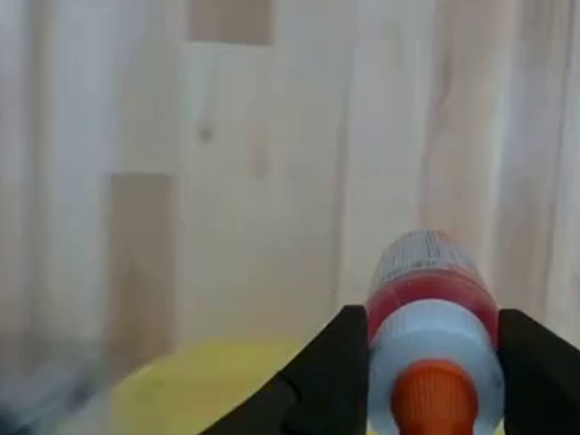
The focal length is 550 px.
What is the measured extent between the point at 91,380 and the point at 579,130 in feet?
1.038

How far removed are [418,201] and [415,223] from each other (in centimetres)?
1.3

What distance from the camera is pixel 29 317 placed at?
1.119ft

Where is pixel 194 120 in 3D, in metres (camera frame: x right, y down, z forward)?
(-0.051, -0.053, 0.319)

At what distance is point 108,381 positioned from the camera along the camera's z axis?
0.338 m

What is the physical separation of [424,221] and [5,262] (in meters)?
0.239

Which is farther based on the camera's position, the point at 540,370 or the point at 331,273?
the point at 331,273

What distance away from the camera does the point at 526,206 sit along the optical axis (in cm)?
29.7

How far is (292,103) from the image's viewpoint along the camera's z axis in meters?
0.311

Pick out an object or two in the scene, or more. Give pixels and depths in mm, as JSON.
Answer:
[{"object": "red bottle", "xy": [422, 353], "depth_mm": 88}]

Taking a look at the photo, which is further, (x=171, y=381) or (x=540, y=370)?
(x=171, y=381)

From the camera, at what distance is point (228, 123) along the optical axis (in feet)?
1.038

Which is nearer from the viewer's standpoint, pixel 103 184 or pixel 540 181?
pixel 540 181

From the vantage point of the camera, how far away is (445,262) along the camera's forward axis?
11.8cm

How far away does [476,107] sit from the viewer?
297 mm

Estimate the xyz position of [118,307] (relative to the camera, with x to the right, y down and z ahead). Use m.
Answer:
(-0.096, 0.052, 0.334)

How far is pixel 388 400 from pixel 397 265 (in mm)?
41

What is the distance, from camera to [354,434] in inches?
2.98
